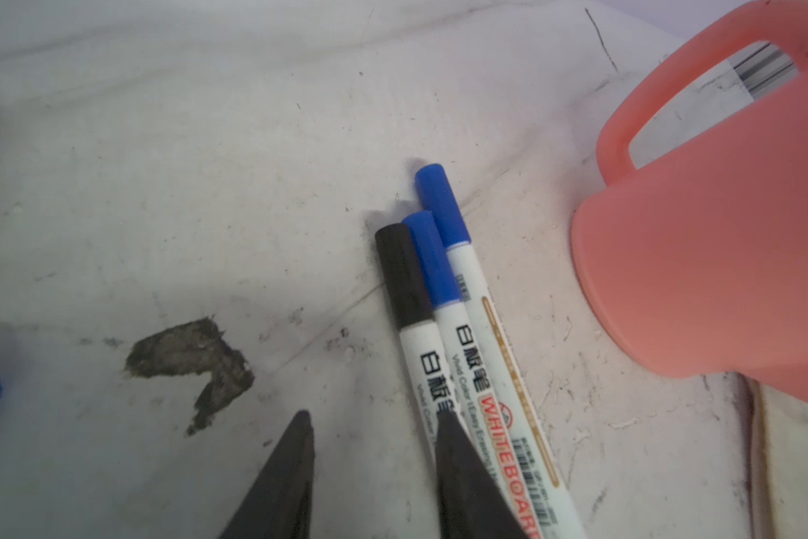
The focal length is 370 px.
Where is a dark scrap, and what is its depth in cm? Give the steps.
Pixel: (194, 366)
Endpoints: (157, 332), (226, 406)
Size in the image = sqrt((226 - 157)^2 + (406 - 332)^2) = 101 px
Physical size ≈ 2.7 cm
Distance = focal length * physical size / size in the image = 370 * 2.7 / 101 = 9.9 cm
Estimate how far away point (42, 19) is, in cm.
12.6
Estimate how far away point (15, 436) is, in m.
0.08
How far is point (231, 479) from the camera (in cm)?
9.6
